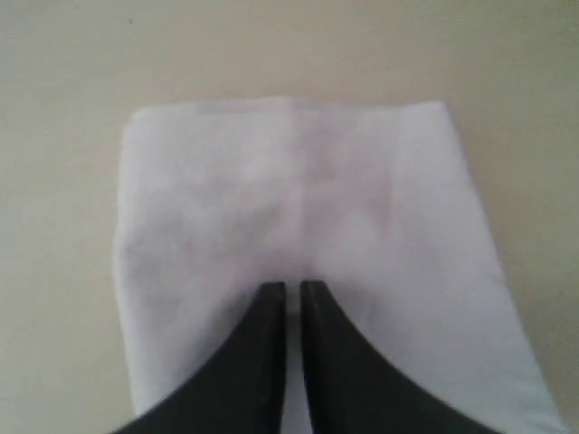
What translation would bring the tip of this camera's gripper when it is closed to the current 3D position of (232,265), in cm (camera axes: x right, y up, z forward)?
(-1.8, 1.2, 1.1)

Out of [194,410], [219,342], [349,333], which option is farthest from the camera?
[219,342]

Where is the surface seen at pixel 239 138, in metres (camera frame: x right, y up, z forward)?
(-0.015, 0.018, 0.136)

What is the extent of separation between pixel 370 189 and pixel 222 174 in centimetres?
4.5

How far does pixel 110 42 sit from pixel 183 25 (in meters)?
0.024

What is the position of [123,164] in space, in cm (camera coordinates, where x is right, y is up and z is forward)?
(-5.1, 1.0, 13.8)

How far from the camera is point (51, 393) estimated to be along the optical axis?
0.449ft

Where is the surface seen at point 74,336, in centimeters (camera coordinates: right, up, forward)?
(-6.5, -4.3, 13.8)

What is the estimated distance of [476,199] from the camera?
132mm

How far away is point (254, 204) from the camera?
0.132 m

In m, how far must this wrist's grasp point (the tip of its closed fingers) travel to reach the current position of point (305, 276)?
0.015

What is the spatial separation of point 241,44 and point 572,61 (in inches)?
3.93

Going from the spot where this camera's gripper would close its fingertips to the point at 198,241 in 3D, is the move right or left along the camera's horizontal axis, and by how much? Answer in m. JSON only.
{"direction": "left", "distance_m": 0.028}

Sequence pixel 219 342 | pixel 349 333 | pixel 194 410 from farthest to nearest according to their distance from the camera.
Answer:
pixel 219 342 → pixel 349 333 → pixel 194 410

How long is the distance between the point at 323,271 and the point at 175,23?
0.297 ft

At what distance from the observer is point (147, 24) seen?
14.3 cm

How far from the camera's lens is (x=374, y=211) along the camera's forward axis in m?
0.133

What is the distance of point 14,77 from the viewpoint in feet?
0.473

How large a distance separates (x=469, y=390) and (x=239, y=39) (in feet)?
0.409

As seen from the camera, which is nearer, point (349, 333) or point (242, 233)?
point (349, 333)

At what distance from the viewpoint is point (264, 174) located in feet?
0.438

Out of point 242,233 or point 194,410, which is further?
point 242,233

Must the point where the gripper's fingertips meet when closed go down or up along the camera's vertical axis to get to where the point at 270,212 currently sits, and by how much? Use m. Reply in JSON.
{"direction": "up", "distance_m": 0.027}

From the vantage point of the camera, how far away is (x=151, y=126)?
0.454 feet

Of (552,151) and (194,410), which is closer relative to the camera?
(194,410)

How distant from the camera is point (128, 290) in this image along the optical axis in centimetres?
13.1

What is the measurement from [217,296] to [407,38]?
0.317ft
